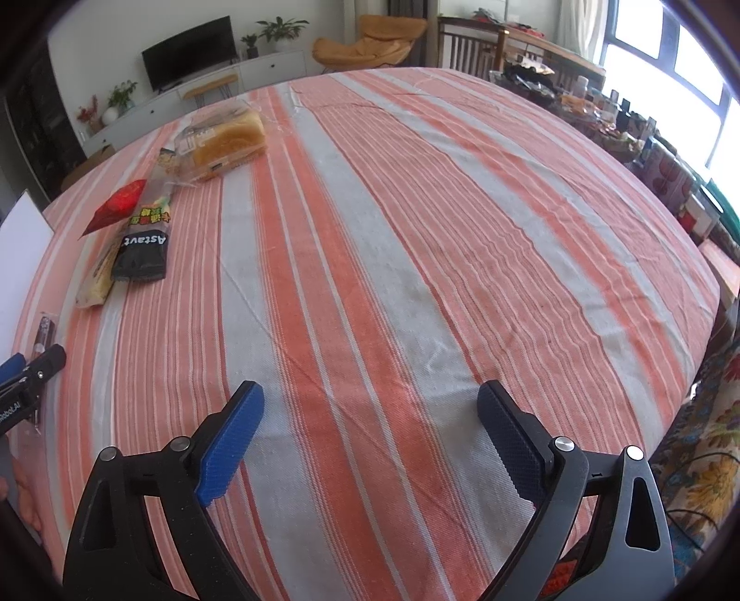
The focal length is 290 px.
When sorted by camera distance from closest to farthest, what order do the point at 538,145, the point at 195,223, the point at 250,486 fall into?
the point at 250,486 → the point at 195,223 → the point at 538,145

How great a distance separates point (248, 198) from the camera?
0.198 metres

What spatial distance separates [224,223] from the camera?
0.601ft

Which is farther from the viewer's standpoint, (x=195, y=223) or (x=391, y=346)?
(x=195, y=223)

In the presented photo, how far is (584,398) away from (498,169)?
0.649ft

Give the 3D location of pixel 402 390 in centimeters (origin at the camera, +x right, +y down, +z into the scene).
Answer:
(1.6, 3.6, 11.8)

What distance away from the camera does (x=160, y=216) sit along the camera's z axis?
0.178 m

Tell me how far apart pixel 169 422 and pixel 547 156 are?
0.398 m

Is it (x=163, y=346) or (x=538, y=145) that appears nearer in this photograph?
(x=163, y=346)

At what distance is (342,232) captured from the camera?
170 mm

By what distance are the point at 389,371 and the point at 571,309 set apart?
0.114m

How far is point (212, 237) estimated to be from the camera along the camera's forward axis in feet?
0.576

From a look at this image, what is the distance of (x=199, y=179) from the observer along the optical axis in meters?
0.202

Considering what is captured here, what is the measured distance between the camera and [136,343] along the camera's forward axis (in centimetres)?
13.3

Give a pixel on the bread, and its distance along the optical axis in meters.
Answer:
[229, 140], 0.199 meters

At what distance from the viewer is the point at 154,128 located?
5.522 feet

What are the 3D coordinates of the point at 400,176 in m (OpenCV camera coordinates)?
(0.027, -0.101, 0.203)

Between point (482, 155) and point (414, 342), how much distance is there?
0.205m
